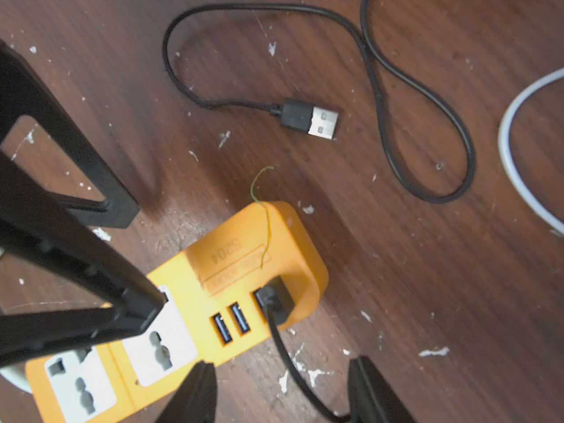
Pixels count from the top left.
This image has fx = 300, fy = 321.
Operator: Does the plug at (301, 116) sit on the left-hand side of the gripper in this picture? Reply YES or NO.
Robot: NO
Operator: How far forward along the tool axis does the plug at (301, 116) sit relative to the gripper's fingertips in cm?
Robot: around 8.5 centimetres
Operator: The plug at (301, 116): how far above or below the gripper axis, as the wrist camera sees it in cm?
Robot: up by 5.9 centimetres
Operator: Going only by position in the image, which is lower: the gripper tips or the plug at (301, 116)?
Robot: the gripper tips
